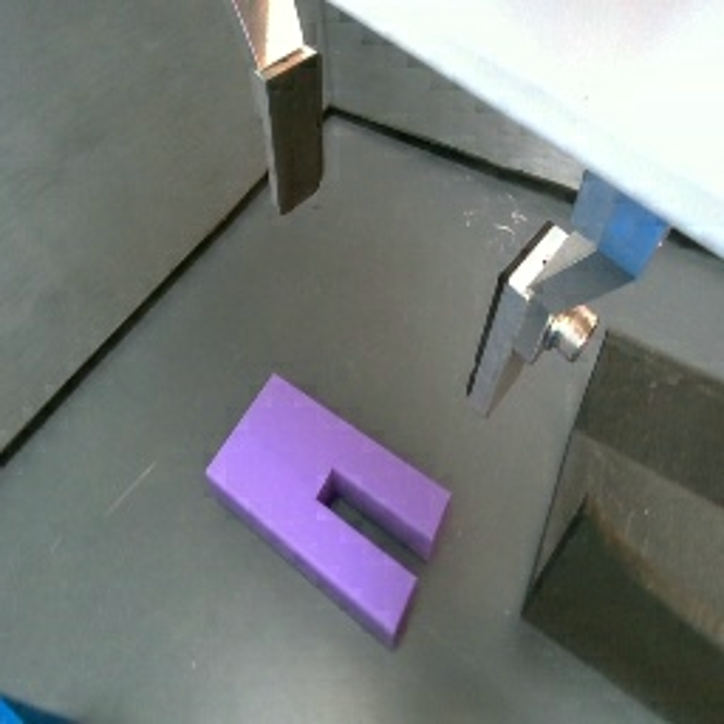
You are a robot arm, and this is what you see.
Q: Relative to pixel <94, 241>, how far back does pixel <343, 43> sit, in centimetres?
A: Roughly 11.6 cm farther from the camera.
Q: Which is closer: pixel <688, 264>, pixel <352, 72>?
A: Pixel <688, 264> is closer to the camera.
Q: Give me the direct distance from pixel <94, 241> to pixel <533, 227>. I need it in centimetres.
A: Roughly 28.4 cm.
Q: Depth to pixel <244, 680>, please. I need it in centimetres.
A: It's 17.9 cm away.
